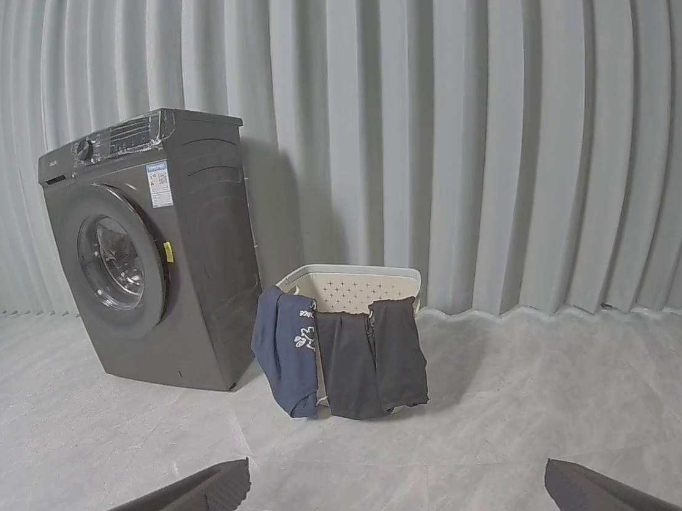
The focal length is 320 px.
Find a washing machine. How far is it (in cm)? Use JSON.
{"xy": [145, 197], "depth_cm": 66.7}
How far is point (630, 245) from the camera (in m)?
1.218
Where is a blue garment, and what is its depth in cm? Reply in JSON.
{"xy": [284, 344], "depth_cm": 75.7}
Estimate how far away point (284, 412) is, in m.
0.879
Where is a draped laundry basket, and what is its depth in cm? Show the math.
Location: (341, 289)
Edges: (277, 286), (419, 291)
Span in pixels = sqrt((419 - 277)**2 + (291 - 286)**2) = 142 px
Physical span ~ 40.7 cm
Depth = focal length * physical span / span in pixels = 320 * 40.7 / 142 = 91.7 cm
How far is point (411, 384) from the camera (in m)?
0.732
